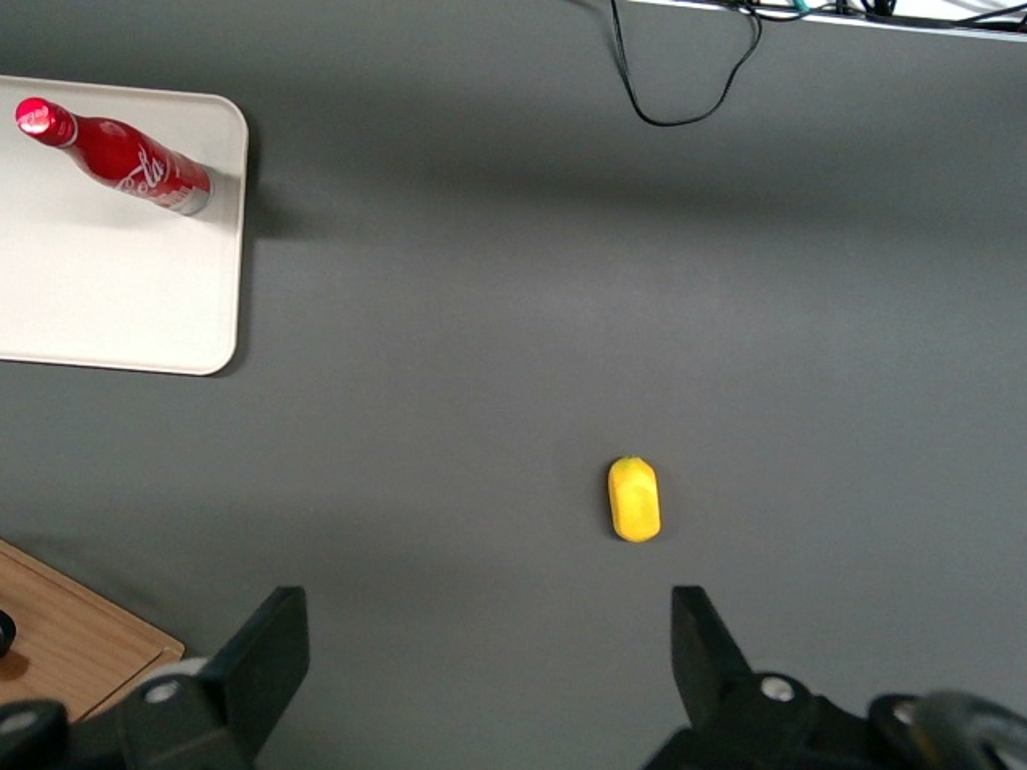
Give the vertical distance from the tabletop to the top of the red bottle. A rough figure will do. 18 centimetres
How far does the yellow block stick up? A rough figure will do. 4 centimetres
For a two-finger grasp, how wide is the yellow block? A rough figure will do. 4 centimetres
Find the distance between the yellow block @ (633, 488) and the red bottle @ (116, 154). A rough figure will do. 51 centimetres
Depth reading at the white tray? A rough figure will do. 60 centimetres
